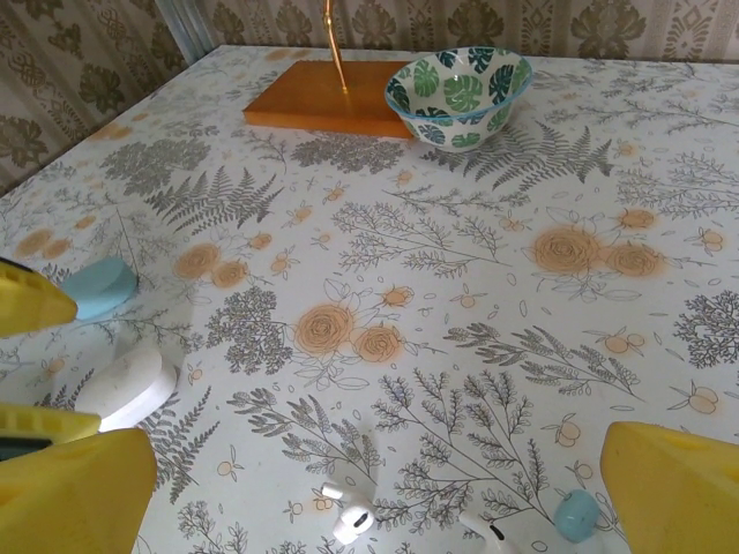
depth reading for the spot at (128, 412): 27 cm
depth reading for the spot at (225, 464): 26 cm
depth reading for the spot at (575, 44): 48 cm
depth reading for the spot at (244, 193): 44 cm
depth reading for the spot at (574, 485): 21 cm
